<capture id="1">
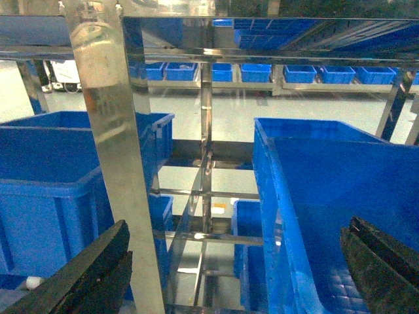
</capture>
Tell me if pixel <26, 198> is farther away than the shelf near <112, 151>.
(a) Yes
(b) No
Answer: (a)
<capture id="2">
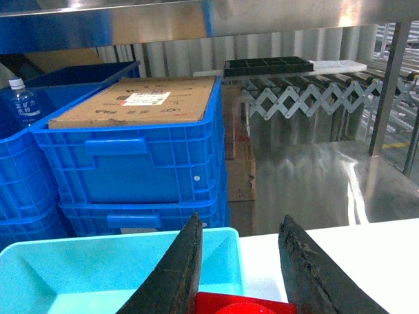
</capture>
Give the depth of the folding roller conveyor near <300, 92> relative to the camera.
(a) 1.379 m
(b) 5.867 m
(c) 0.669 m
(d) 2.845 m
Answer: (a)
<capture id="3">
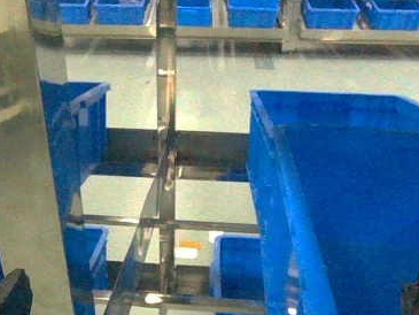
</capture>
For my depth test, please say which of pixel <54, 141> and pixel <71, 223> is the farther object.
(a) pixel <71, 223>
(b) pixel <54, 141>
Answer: (a)
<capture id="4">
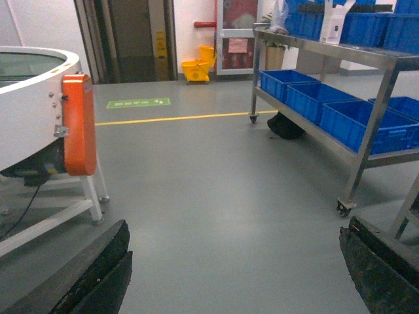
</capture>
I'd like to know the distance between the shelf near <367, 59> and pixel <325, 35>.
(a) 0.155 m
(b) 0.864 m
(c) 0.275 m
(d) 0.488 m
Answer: (d)
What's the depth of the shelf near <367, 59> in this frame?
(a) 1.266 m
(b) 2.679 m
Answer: (a)
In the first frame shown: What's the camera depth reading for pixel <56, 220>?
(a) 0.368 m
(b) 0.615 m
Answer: (a)
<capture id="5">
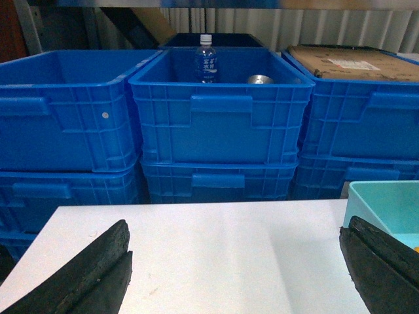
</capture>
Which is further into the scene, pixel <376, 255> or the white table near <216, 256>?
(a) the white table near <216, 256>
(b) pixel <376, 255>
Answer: (a)
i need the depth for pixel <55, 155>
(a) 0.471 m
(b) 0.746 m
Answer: (a)
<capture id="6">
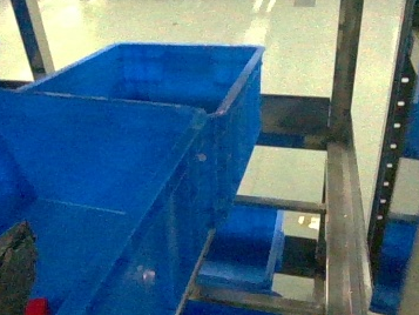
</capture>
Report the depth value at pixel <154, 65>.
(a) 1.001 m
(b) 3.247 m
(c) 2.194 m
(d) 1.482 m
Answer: (a)
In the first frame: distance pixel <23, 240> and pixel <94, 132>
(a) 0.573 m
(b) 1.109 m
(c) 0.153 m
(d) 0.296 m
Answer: (d)
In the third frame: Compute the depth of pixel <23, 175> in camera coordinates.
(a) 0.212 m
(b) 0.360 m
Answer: (a)
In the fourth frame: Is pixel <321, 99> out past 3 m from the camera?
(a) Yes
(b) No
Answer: (b)
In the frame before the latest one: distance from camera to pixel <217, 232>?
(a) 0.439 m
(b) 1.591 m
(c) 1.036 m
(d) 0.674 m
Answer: (a)
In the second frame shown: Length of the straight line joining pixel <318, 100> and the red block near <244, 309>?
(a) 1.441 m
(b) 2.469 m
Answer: (a)
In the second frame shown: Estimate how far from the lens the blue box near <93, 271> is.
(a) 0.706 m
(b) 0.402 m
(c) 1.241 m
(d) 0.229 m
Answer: (b)
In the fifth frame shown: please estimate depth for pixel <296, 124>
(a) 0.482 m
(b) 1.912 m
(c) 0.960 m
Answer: (a)
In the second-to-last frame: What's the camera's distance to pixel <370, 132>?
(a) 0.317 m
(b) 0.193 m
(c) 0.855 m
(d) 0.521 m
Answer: (d)
